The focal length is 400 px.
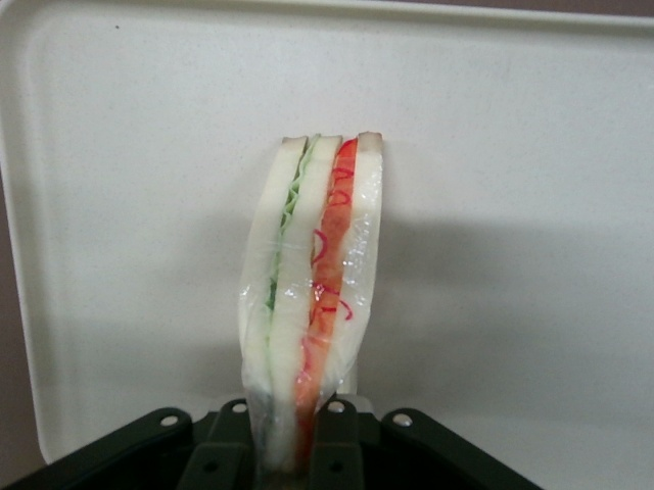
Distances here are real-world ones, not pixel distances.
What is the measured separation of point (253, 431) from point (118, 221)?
5.60 inches

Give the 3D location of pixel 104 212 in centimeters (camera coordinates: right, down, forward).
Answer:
(-11.4, -1.9, 20.1)

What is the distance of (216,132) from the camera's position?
0.19m

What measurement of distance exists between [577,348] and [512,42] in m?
0.16

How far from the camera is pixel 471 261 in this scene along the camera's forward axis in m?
0.20

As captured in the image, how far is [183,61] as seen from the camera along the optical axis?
0.18m

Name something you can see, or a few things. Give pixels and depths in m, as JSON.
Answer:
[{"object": "tray", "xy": [510, 204], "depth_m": 0.192}, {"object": "sandwich", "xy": [312, 276], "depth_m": 0.133}]

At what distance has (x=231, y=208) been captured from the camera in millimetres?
198

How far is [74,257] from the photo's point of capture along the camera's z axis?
20.7cm

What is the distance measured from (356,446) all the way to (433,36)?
170mm

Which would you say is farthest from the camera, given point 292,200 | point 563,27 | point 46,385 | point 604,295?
point 46,385

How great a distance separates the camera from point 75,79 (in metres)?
0.18

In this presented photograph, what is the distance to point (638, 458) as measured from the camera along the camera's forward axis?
8.86 inches

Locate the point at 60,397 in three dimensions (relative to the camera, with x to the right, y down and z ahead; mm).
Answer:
(-154, 85, 226)

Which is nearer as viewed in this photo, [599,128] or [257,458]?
[257,458]

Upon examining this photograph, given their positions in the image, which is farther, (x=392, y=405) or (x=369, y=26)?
(x=392, y=405)

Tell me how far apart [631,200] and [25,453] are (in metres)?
0.36

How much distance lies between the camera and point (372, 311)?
0.21 metres
